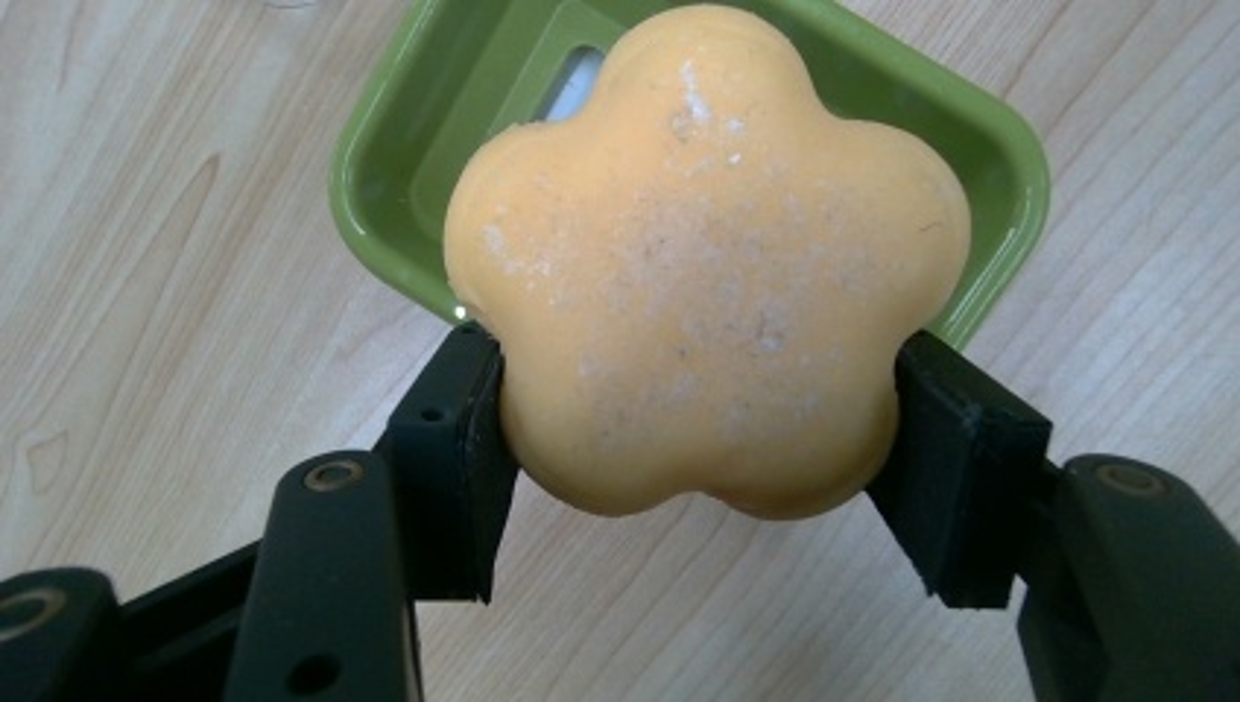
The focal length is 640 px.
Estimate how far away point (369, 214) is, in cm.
13.1
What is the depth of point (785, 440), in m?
0.08
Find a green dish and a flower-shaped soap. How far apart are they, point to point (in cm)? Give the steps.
Green dish: at (466, 80), depth ≈ 14.7 cm
Flower-shaped soap: at (709, 235), depth ≈ 7.6 cm
Offset in the image plane ≈ 6.7 cm
Depth offset = 14.7 - 7.6 = 7.1 cm
Total distance = √(offset in the image plane² + depth offset²) = √(6.7² + 7.1²) = 9.8 cm
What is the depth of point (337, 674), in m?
0.05
